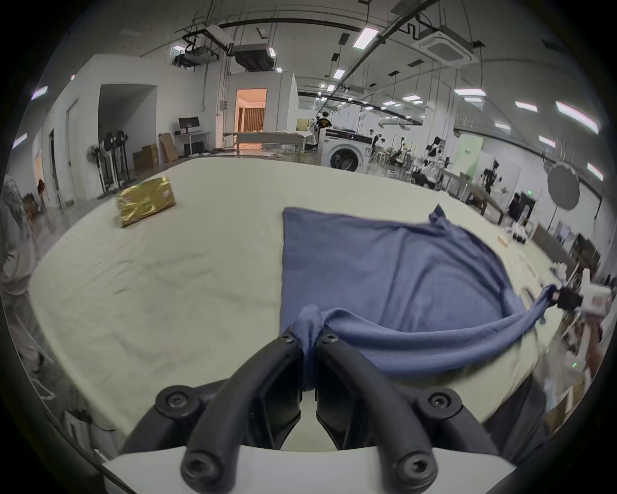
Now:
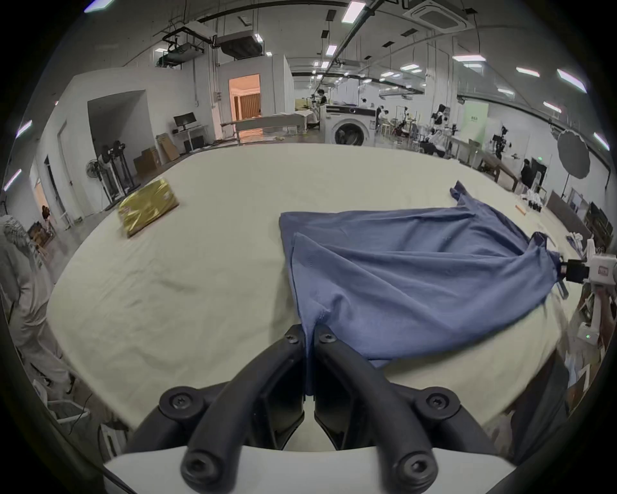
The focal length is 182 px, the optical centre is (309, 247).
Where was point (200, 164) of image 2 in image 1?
[200, 168]
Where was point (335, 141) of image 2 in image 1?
[329, 165]
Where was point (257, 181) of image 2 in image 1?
[253, 192]
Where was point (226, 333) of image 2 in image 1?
[212, 328]
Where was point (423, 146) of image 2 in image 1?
[415, 176]
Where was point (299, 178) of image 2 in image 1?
[294, 195]
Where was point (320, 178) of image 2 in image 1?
[314, 197]
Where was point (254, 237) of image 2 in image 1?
[246, 243]
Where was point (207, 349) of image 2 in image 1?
[192, 342]
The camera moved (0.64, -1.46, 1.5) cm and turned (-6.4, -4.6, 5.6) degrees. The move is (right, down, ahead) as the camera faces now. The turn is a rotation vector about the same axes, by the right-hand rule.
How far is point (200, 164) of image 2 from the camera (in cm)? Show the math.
Same point in image 1: (200, 168)
Lens distortion: too large to triangulate
Depth by eye ≈ 67.3 cm
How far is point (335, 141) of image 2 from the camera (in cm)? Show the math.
Same point in image 1: (329, 165)
Lens distortion: too large to triangulate
Depth by eye ≈ 185.5 cm
